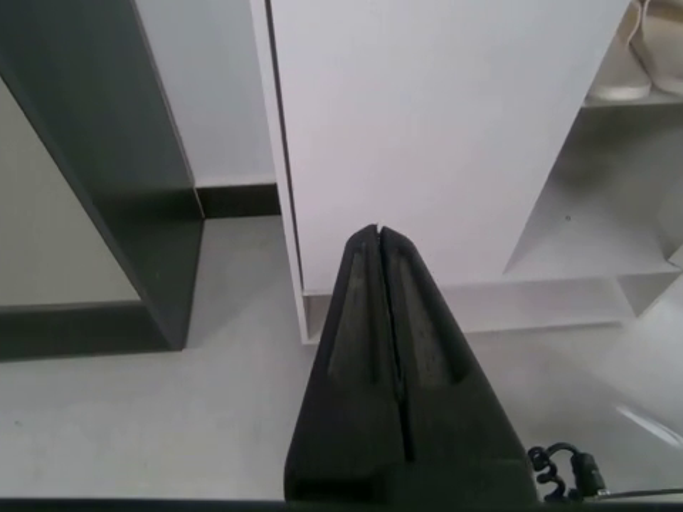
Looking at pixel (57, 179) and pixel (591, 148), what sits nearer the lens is pixel (57, 179).
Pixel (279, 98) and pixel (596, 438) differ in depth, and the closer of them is pixel (279, 98).
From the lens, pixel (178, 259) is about 522 millimetres away.
